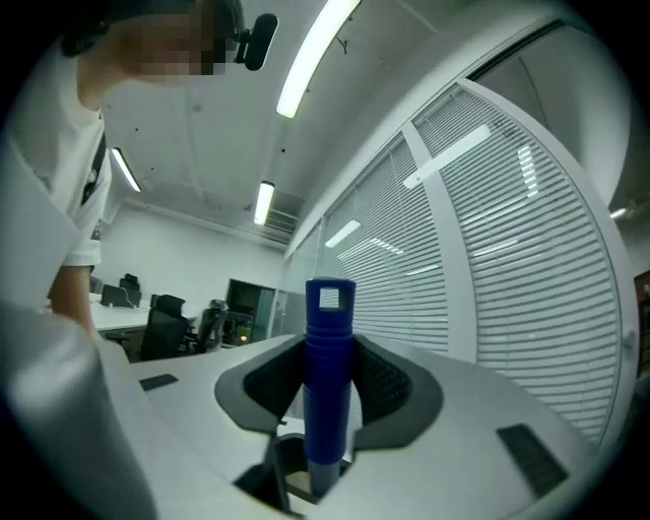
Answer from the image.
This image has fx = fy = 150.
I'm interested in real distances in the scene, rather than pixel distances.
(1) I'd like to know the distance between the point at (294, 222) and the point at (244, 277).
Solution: 1962 mm
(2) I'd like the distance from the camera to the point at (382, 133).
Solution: 1023 mm
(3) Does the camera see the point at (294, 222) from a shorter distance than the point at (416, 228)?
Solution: No
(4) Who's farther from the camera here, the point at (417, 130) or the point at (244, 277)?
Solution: The point at (244, 277)
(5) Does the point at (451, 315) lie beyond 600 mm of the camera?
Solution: No
